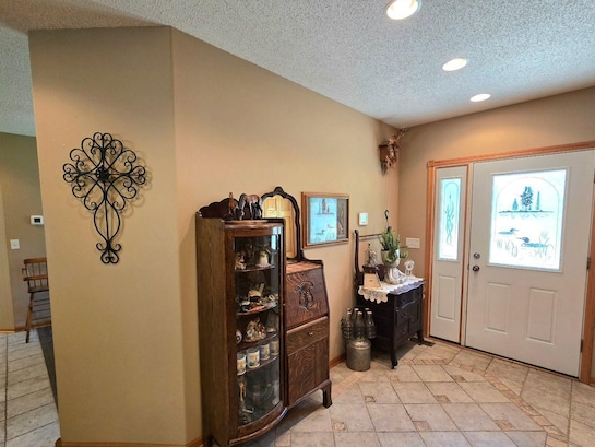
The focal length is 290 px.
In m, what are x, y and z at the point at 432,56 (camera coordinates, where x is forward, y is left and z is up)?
(2.04, -0.93, 1.14)

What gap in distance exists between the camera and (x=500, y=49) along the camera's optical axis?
6.44 feet

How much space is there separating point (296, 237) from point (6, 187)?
406 cm

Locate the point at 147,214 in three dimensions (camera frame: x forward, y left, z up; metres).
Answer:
(1.73, 0.92, 0.05)

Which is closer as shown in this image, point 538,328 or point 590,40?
point 590,40

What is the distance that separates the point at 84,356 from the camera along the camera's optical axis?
5.71 feet

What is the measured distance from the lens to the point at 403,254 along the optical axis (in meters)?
3.12

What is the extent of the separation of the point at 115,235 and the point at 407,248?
3.18 m

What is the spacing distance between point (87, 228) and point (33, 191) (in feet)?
10.6

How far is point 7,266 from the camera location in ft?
12.1

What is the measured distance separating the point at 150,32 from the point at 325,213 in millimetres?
1854

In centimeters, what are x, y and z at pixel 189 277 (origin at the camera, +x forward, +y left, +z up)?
(178, 69, -34)

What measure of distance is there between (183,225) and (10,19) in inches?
57.5

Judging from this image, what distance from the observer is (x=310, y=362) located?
2.12 meters

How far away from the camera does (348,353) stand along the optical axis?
2812 millimetres

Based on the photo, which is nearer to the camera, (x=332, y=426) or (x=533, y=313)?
(x=332, y=426)

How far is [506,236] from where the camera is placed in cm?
299

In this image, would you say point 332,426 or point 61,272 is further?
point 332,426

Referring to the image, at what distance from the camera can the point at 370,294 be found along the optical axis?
2.88m

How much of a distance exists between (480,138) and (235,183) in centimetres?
270

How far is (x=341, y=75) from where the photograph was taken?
7.63 feet
